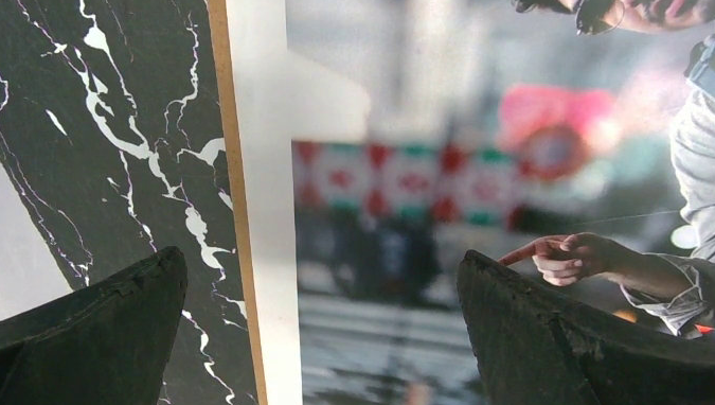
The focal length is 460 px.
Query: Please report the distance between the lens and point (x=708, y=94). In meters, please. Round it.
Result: 0.12
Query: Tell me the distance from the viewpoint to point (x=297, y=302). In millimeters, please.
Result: 179
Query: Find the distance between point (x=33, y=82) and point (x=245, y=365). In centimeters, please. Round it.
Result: 14
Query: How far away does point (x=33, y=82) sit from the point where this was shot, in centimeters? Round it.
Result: 15
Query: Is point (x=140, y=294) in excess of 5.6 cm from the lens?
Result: yes
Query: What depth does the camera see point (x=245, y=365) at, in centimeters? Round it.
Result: 21
